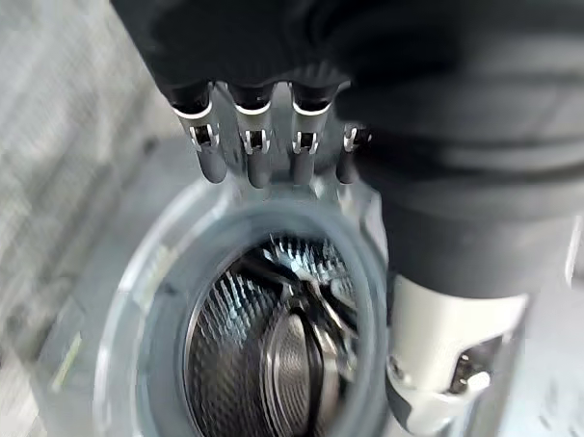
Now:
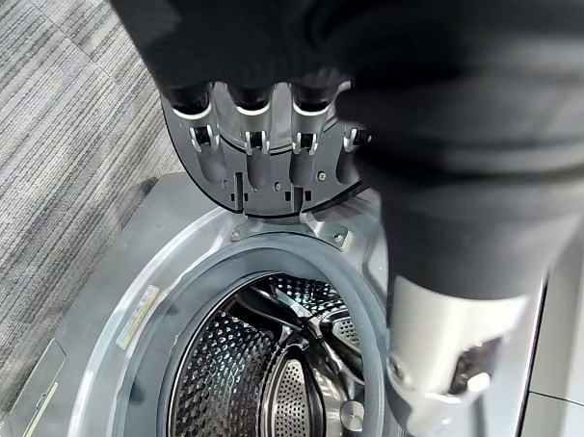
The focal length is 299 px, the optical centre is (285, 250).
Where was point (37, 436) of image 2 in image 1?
[66, 384]
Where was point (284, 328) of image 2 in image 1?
[285, 289]
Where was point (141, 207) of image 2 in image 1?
[143, 169]
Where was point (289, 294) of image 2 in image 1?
[291, 257]
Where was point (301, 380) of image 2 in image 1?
[301, 336]
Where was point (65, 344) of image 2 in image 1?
[82, 301]
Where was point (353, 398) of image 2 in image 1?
[349, 353]
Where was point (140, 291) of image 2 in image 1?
[151, 249]
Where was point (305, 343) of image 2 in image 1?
[306, 303]
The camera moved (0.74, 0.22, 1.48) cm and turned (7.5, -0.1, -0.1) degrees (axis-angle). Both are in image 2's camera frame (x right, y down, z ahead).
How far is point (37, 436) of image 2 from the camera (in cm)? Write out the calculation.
In image 1: (66, 384)
Lens distortion: small
Without the rotation = (66, 384) rotated by (-7.5, 0.1, 0.1) degrees = (51, 434)
Disparity in x = 51 - 37 = 14 px
Pixels from centre = 51 - 285 = -234 px
Depth = (focal length · move right - pixels from centre · move ahead) / disparity = (299 · 0.74 - (-234) · 1.48) / 14 = (221.26 - (-346.32)) / 14 = 567.58 / 14 = 40.5 cm
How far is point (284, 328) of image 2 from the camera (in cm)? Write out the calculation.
In image 1: (285, 289)
Lens distortion: small
Without the rotation = (285, 289) rotated by (-7.5, 0.1, 0.1) degrees = (285, 330)
Disparity in y = 330 - 328 = 2 px, too small to triangulate
Estimated depth ≈ 75.0 cm
